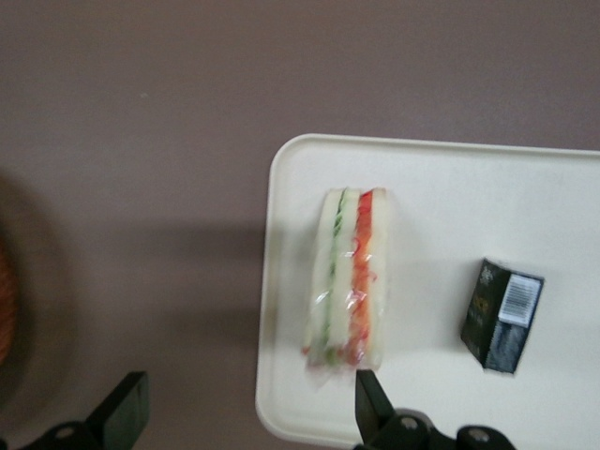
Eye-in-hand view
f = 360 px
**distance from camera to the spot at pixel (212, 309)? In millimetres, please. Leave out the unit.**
337

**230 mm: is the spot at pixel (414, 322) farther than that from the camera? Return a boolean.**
True

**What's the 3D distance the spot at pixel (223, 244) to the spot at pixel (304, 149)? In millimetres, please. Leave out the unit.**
111

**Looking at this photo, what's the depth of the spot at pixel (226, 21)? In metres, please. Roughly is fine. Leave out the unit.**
0.31

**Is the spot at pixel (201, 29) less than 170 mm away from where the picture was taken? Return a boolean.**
False

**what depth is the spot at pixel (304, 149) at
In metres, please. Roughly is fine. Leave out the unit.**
0.31

